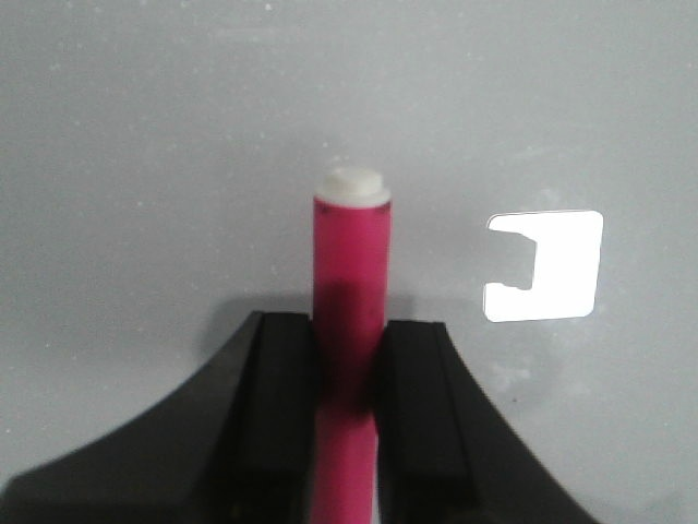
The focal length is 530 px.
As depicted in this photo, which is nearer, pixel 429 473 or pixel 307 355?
pixel 429 473

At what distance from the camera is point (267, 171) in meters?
0.110

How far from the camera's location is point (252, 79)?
10.3cm

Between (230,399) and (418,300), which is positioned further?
(418,300)

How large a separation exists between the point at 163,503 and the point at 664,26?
117mm

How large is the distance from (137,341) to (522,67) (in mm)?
100

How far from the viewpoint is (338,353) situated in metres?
0.104

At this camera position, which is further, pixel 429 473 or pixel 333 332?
pixel 333 332

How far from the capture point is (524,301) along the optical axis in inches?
4.91

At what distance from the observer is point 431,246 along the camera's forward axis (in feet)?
0.387

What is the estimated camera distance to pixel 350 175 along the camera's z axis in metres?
0.095

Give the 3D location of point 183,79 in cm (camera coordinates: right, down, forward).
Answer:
(-3.2, -3.0, 10.3)

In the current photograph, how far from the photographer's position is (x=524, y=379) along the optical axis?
0.131 m

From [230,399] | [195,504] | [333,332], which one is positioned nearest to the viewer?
[195,504]

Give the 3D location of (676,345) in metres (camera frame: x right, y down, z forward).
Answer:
(0.079, 0.026, 0.131)

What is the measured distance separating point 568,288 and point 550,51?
53 millimetres

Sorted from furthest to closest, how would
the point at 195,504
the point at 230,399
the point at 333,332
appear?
the point at 333,332 > the point at 230,399 > the point at 195,504

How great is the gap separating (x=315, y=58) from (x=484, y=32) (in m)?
0.033

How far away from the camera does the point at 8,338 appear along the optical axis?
118 millimetres

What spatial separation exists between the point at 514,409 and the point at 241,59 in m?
0.103

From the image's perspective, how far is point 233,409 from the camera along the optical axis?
0.081 m

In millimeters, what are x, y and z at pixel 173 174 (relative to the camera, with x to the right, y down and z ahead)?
(-36, -13, 109)

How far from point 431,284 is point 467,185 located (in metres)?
0.024
